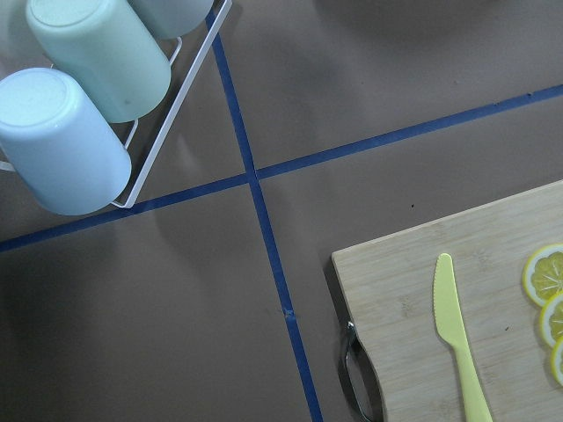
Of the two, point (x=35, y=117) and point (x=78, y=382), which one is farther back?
point (x=78, y=382)
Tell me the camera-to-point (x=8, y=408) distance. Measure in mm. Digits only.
392
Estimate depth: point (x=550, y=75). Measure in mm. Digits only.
374
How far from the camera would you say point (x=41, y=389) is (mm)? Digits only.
392
